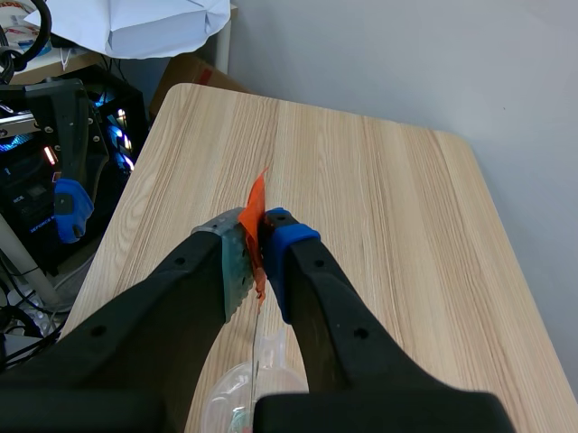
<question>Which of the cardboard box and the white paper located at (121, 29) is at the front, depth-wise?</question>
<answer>the white paper</answer>
